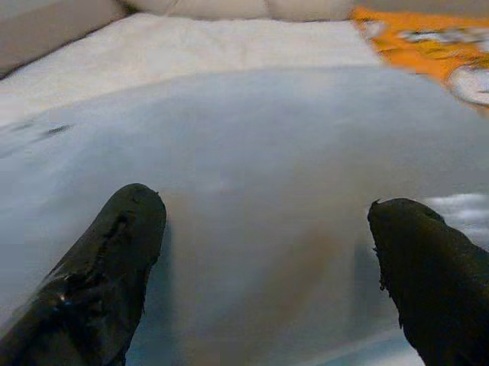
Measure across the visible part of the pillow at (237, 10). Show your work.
Real size ≈ 57.8 cm
Edges: (147, 10), (350, 10)
Size in pixels = 350 - 147 = 203 px
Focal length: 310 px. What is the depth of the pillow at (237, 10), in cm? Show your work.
Distance from the camera = focal length · real size / size in pixels = 310 · 57.8 / 203 = 88.3 cm
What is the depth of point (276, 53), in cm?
67.0
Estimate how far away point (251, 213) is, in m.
0.12
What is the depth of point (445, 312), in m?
0.06
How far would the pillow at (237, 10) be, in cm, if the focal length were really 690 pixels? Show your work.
Distance from the camera = focal length · real size / size in pixels = 690 · 57.8 / 203 = 196.5 cm
